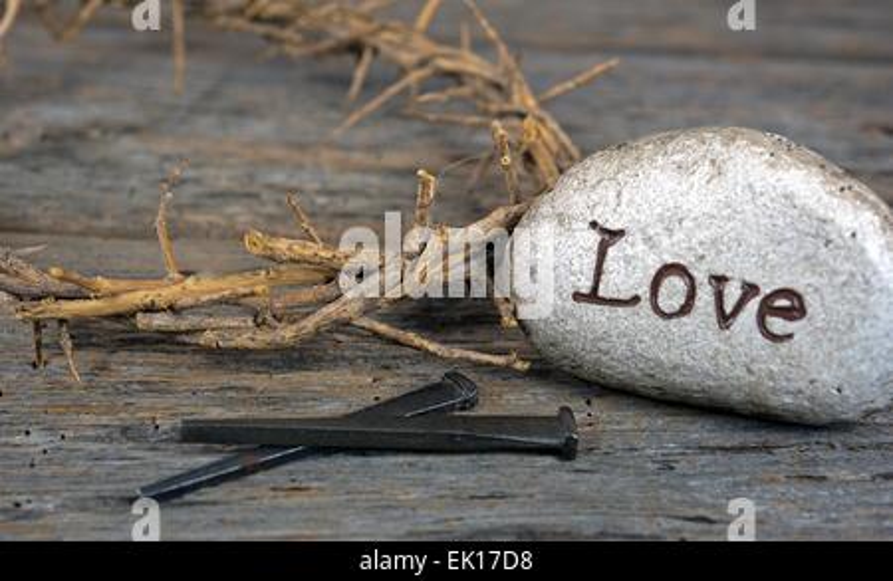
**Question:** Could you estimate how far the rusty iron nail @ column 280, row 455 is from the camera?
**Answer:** Approximately 14.2 in.

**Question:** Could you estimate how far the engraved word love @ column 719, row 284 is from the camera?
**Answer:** Approximately 14.4 in.

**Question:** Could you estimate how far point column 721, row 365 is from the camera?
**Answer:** Approximately 14.5 in.

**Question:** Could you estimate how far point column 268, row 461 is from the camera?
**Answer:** Approximately 14.1 in.

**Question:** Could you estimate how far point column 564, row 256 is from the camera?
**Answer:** Approximately 14.8 in.

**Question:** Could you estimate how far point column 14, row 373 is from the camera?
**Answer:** Approximately 15.4 in.

